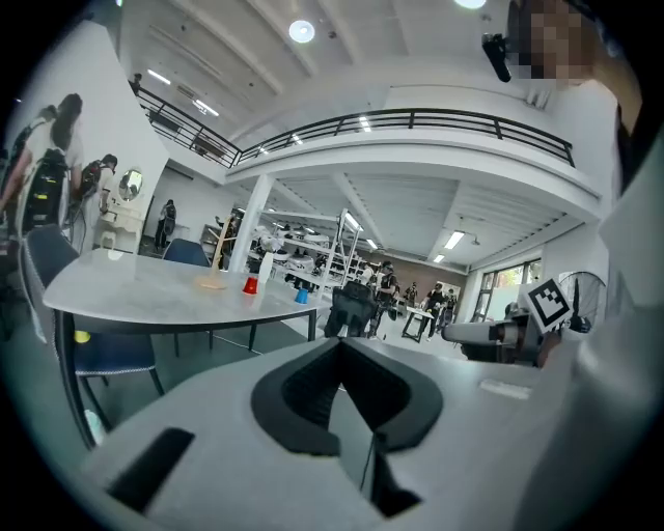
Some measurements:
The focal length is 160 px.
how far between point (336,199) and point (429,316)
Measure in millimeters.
3782 mm
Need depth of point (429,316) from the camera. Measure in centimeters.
343.4 cm
